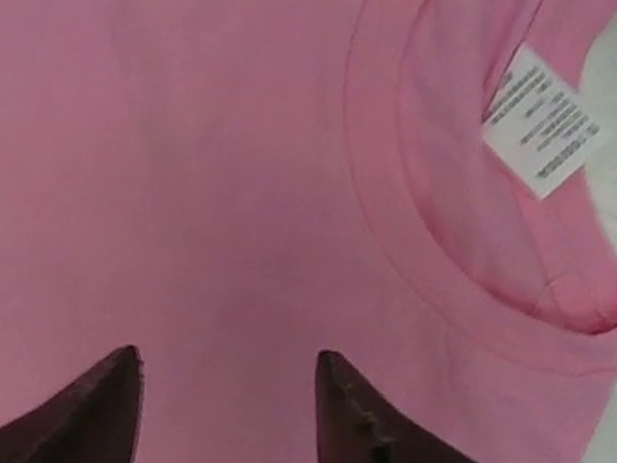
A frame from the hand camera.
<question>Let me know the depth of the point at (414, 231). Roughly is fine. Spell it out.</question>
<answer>Twenty-five centimetres</answer>
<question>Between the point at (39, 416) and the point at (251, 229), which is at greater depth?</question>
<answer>The point at (251, 229)</answer>
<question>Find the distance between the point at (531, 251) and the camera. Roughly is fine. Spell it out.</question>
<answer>Twenty-five centimetres</answer>
